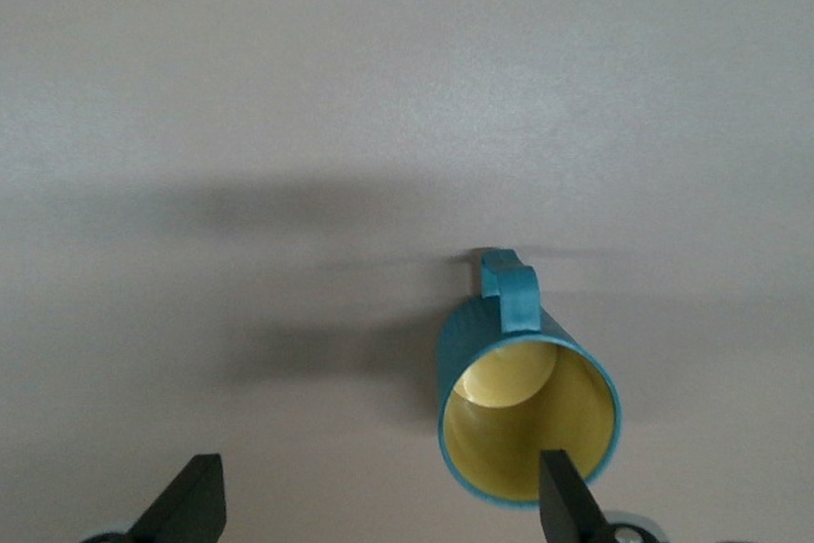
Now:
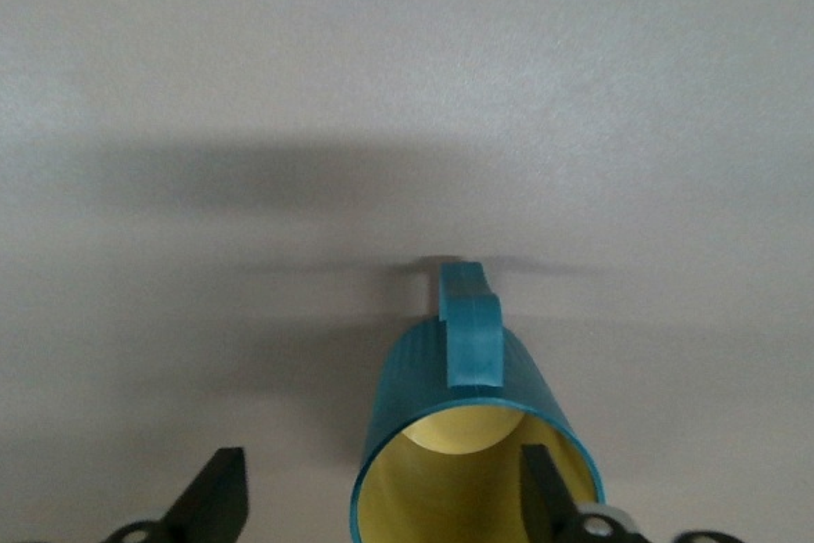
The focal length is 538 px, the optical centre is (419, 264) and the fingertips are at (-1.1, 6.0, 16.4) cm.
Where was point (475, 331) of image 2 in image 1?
[519, 291]
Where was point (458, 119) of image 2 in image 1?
[486, 142]
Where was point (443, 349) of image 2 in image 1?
[495, 309]
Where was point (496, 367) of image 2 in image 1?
[535, 317]
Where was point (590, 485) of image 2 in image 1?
[611, 411]
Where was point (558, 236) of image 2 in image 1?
[571, 226]
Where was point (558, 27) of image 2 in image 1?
[560, 67]
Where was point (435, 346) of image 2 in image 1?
[484, 313]
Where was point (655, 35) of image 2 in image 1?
[634, 69]
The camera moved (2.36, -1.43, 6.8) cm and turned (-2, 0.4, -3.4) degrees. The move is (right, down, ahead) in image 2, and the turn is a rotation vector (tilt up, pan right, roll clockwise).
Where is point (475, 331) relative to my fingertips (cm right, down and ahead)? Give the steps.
Same point in image 1: (519, 291)
Lens distortion: small
Corrected for the turn = (519, 291) rotated by (2, -0.4, 3.4) degrees = (514, 278)
Disparity in y = 278 − 331 = -53 px
Pixels from centre = 278 − 264 = 14 px
Depth = (focal length × move down − pixels from centre × move ahead) ÷ disparity = (538 × (-1.43) − 14 × 6.8) ÷ (-53) = (-769.34 − 95.2) ÷ (-53) = -864.54 ÷ (-53) = 16.3 cm
Right of the camera = (x − centre x) × depth ÷ focal length = (475 − 419) × 16.3 ÷ 538 = 1.7 cm
Down from the camera = (y − centre y) × depth ÷ focal length = (331 − 264) × 16.3 ÷ 538 = 2.0 cm
Offset = (right, down, depth) − fingertips = (1.7, 2.0, 16.3) − (-1.1, 6.0, 16.4) = (2.8, -4.0, -0.1) cm
Would the fingertips close on that exact spot? no
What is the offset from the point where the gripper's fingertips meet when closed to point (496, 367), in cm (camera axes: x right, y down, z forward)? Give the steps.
Same point in image 1: (535, 317)
Lens distortion: small
Corrected for the turn = (535, 317) rotated by (2, -0.4, 3.4) degrees = (528, 305)
Disparity in y = 305 − 367 = -62 px
Pixels from centre = 305 − 264 = 41 px
Depth = (focal length × move down − pixels from centre × move ahead) ÷ disparity = (538 × (-1.43) − 41 × 6.8) ÷ (-62) = (-769.34 − 278.8) ÷ (-62) = -1048.14 ÷ (-62) = 16.9 cm
Right of the camera = (x − centre x) × depth ÷ focal length = (496 − 419) × 16.9 ÷ 538 = 2.4 cm
Down from the camera = (y − centre y) × depth ÷ focal length = (367 − 264) × 16.9 ÷ 538 = 3.2 cm
Offset = (right, down, depth) − fingertips = (2.4, 3.2, 16.9) − (-1.1, 6.0, 16.4) = (3.5, -2.8, 0.5) cm
Would the fingertips close on that exact spot? no
